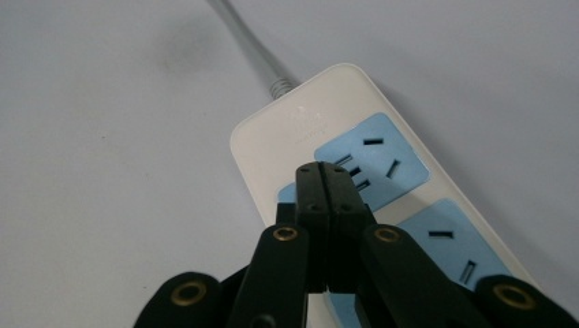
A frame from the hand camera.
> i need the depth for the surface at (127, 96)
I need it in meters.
0.208 m or so.
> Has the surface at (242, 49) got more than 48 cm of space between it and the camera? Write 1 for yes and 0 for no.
0
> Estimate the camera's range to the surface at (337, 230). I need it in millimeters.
Approximately 74 mm.
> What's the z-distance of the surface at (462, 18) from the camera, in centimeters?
About 15.6 cm.
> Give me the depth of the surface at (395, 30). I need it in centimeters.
Around 16.5 cm.
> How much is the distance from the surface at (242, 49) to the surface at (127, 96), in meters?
0.089 m or so.
